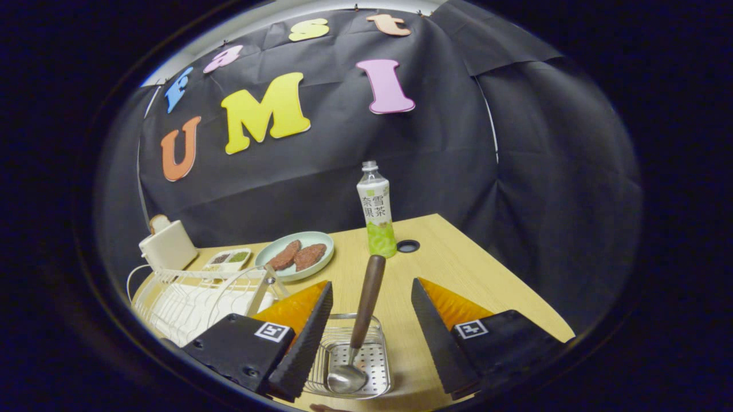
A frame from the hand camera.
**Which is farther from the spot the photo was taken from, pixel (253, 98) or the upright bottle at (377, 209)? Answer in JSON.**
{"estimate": "pixel (253, 98)"}

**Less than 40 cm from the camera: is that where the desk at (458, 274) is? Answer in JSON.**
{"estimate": true}

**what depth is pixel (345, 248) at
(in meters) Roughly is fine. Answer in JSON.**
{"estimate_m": 0.45}

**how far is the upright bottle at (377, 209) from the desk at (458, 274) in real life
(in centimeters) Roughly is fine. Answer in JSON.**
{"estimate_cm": 20}

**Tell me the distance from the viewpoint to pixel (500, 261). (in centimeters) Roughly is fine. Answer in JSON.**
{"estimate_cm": 70}

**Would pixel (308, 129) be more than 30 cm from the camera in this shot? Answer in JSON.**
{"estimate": true}

